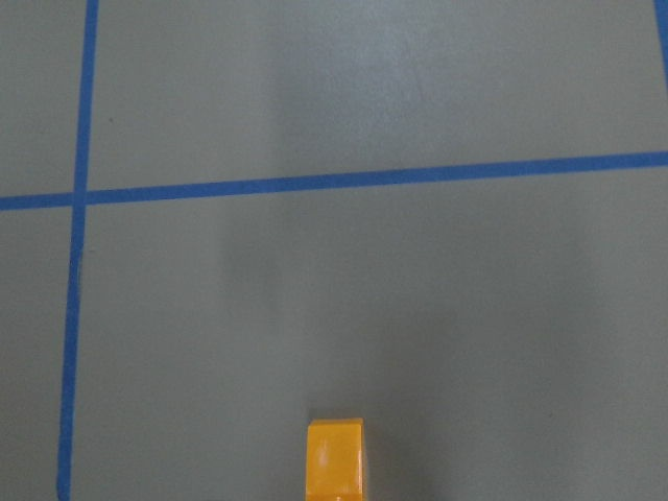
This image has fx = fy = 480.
[request] The surface at (238, 458) and the surface at (44, 136): which is further from the camera?
[reply] The surface at (44, 136) lies farther out.
[request] please estimate depth for the surface at (377, 278)
Report lengths in inches.
[reply] Close to 12.2 inches.
[request] depth of the surface at (630, 380)
Report lengths in inches.
[reply] 11.2 inches or so.
[request] How far are the surface at (308, 45) and the surface at (44, 136) from each other? Report lengths in inches.
[reply] 8.0 inches or so.
[request] how far is it the surface at (321, 297) to the surface at (425, 398)
Report lengths in inches.
[reply] Estimated: 3.5 inches.
[request] Along the viewing direction, how far away is the surface at (308, 45)? Report lengths in inches.
[reply] Roughly 13.3 inches from the viewpoint.
